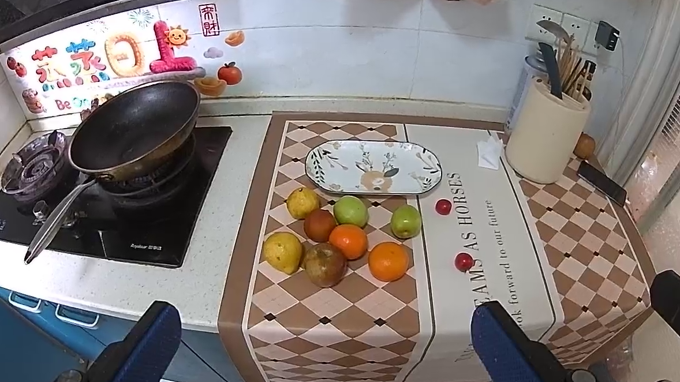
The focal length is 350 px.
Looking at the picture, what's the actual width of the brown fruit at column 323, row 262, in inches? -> 2.7 in
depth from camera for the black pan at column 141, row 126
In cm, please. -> 73.7 cm
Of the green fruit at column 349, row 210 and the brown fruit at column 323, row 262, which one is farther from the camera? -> the green fruit
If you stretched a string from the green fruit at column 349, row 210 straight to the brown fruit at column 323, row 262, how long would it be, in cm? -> 11.7 cm
